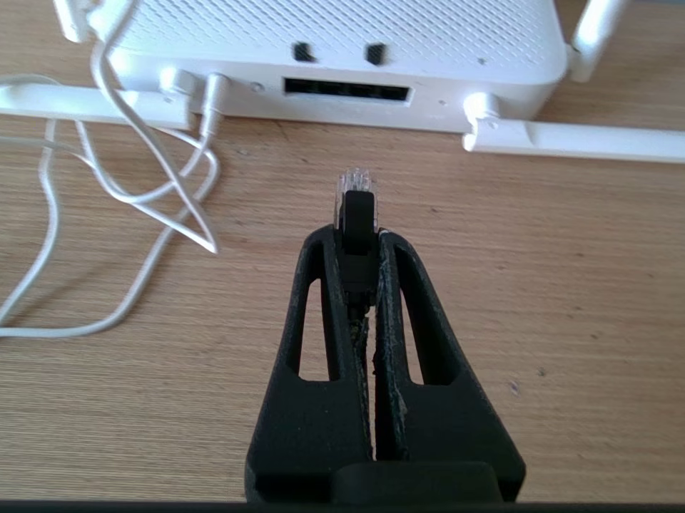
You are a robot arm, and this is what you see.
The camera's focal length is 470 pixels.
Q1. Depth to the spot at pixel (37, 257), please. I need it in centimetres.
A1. 17.6cm

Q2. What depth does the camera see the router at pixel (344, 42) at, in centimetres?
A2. 19.3cm

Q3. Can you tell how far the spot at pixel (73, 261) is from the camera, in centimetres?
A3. 17.7cm

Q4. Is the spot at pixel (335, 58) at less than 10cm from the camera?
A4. no

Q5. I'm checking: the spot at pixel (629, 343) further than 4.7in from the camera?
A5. yes

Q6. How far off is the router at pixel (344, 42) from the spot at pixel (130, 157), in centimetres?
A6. 10.6cm

